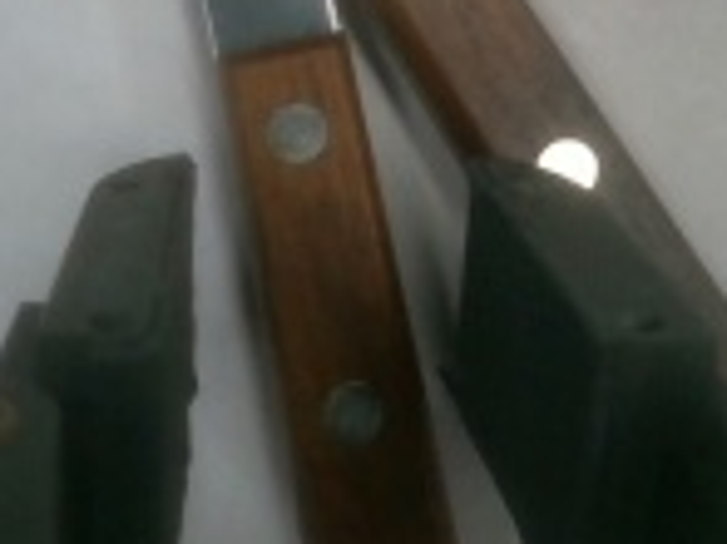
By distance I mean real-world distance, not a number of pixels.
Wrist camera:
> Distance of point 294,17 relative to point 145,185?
2.7 cm
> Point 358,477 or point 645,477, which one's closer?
point 645,477
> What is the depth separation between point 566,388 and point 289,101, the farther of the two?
3.4 cm
